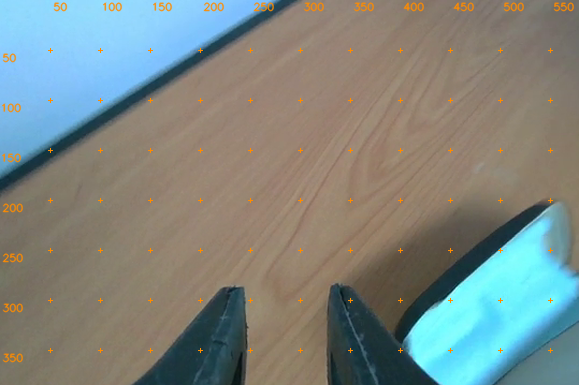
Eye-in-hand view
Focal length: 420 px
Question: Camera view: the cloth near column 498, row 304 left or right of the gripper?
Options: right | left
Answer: right

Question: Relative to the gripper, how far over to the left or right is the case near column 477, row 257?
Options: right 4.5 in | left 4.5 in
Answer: right 4.5 in

